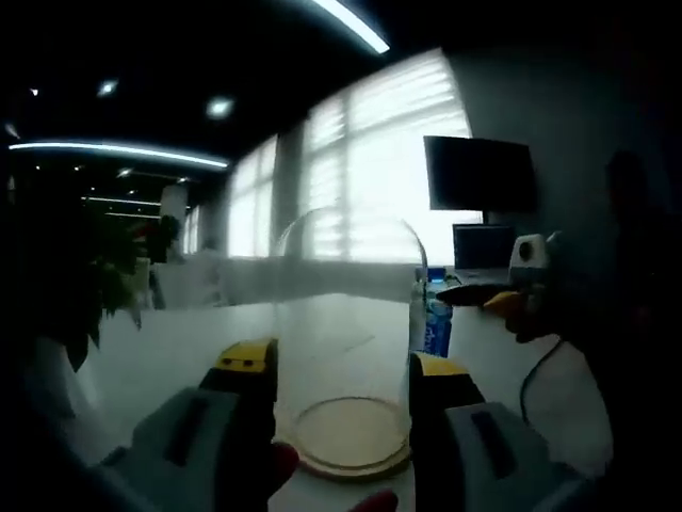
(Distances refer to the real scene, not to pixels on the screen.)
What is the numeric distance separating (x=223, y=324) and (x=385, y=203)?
55.05 inches

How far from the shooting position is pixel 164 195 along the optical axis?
11.478 ft

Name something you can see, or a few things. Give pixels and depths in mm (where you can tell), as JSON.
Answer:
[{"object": "glass dome cover", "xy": [346, 320]}, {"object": "Mizone bottle", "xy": [435, 320], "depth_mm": 358}]

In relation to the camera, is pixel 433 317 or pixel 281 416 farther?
pixel 433 317

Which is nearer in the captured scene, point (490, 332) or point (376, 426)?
point (376, 426)

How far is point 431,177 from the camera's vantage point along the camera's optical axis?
3.171 ft

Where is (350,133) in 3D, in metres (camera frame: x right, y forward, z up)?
(0.043, 1.940, 1.066)

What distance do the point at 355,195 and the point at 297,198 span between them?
78.1 centimetres

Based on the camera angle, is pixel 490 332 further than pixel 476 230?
No

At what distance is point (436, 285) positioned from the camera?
1.235 ft

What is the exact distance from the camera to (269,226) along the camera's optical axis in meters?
2.71

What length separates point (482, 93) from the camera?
110.7 centimetres

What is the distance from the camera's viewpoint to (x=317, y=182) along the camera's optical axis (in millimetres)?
2183

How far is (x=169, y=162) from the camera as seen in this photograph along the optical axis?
9.791 feet

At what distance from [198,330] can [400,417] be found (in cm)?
62.2

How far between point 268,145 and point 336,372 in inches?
128.40

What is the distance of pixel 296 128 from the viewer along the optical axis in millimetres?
2503

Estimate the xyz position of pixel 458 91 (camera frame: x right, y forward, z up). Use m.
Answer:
(0.860, 1.244, 1.181)
